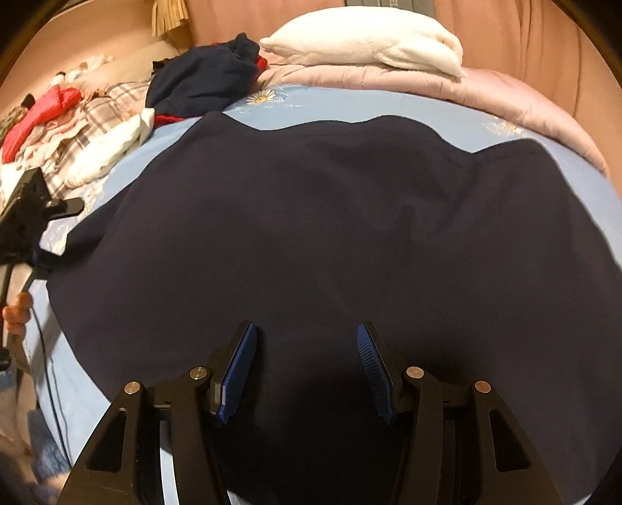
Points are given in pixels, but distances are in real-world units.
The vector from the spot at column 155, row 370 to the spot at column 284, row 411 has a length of 3.5 in.
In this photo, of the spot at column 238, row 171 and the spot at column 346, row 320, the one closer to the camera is the spot at column 346, row 320.
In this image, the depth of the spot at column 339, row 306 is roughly 5.4 in.
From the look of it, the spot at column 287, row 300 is 5.6 in from the camera.
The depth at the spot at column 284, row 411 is 4.4 in.
